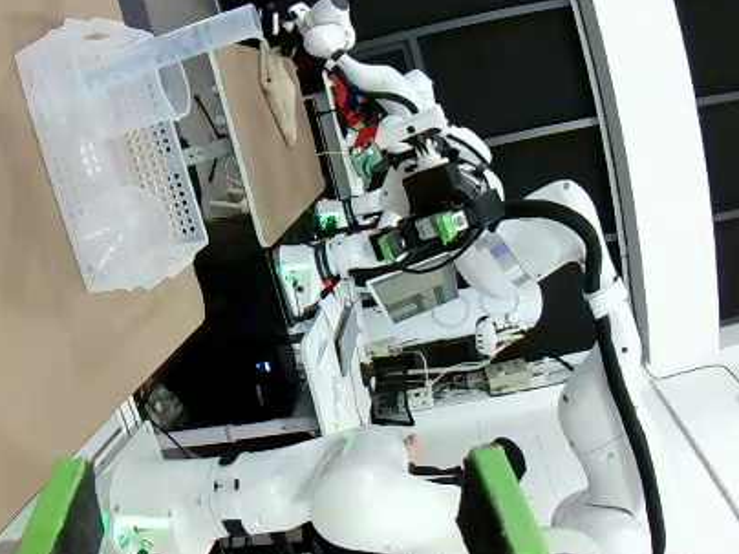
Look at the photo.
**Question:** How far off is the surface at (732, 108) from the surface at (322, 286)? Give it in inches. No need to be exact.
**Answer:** 151 inches

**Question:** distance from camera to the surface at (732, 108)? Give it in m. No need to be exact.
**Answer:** 4.28 meters

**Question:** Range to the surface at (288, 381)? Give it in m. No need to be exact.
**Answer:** 2.92 meters

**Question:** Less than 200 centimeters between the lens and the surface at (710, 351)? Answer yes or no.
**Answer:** No

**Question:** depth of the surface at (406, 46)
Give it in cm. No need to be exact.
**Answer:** 465 centimeters

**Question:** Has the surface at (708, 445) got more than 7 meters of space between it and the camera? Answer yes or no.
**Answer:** No

